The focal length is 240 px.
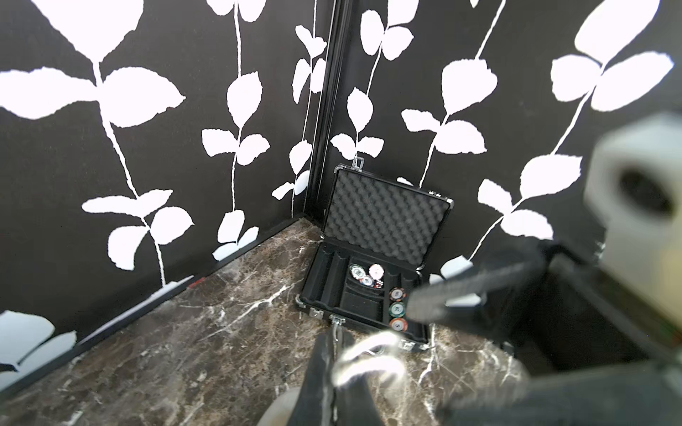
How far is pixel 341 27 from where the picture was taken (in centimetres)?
58.6

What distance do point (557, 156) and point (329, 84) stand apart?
541mm

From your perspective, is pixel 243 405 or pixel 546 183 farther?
pixel 546 183

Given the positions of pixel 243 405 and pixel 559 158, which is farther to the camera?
pixel 559 158

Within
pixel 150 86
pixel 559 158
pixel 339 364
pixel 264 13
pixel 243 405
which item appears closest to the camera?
pixel 339 364

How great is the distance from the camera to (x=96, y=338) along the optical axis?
0.430 m

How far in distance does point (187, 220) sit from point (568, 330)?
576mm

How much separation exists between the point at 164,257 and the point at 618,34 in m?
0.878

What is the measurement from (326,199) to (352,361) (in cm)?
76.3

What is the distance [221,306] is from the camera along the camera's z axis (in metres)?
0.511

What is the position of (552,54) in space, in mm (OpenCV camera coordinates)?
(371, -261, 422)

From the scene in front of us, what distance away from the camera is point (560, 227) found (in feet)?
1.670

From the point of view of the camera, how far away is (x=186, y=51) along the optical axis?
35.9 centimetres

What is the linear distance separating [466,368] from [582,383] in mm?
534

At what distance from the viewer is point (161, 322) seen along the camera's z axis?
1.505 feet

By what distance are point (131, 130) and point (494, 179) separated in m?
0.687

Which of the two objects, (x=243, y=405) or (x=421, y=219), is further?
(x=421, y=219)

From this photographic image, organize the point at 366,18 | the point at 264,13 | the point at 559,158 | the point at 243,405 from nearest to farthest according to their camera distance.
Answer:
the point at 243,405 → the point at 264,13 → the point at 559,158 → the point at 366,18

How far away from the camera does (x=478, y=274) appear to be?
139 mm

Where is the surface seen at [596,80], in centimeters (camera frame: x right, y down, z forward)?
(42.8, -20.9, 40.6)

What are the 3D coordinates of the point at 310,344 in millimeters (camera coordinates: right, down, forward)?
(-63, 250, 492)

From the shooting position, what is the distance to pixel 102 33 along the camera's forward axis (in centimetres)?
27.9

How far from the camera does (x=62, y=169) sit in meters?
0.305
